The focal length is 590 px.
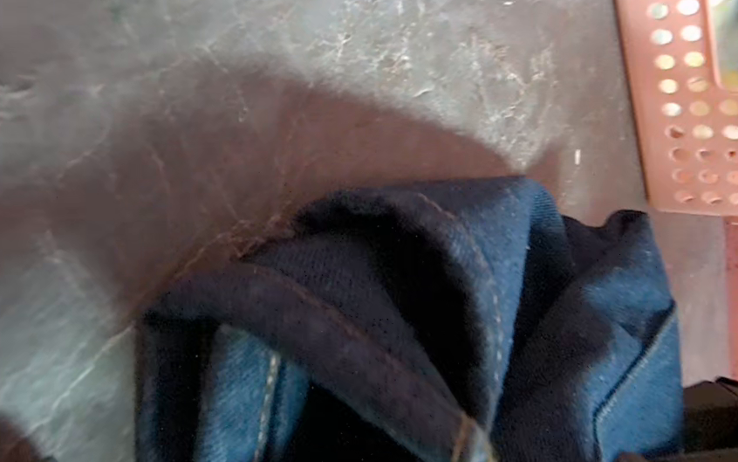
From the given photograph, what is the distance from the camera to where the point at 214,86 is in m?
0.122

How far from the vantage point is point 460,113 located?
20.7cm

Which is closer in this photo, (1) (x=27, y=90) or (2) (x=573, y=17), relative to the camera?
(1) (x=27, y=90)

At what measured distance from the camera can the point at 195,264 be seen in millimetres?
121

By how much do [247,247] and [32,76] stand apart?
2.21 inches

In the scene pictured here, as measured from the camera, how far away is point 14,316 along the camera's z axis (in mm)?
94

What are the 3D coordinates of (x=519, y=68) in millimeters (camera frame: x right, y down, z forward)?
(63, -65, 246)

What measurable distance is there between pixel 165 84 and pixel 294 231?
47 mm

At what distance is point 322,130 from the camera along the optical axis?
0.150 metres

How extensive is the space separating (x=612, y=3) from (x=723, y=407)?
20.9 centimetres

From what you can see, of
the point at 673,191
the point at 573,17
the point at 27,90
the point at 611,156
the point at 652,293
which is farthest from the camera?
the point at 673,191

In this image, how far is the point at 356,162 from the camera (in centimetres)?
16.1

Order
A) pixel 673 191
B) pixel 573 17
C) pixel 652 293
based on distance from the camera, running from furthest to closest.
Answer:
pixel 673 191 > pixel 573 17 > pixel 652 293

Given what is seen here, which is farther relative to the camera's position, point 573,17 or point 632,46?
point 632,46

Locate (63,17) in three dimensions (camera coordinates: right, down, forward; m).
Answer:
(-0.053, -0.035, 0.095)

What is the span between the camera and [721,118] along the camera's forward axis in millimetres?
349

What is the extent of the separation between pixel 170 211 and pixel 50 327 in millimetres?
29

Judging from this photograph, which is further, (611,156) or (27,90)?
(611,156)

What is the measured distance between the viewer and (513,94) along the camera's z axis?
0.241 metres

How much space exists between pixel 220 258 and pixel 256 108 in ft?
0.107

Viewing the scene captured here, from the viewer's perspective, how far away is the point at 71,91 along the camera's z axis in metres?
0.097

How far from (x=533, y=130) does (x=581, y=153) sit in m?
0.064

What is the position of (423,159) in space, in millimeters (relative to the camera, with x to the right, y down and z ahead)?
(17, -22, 189)
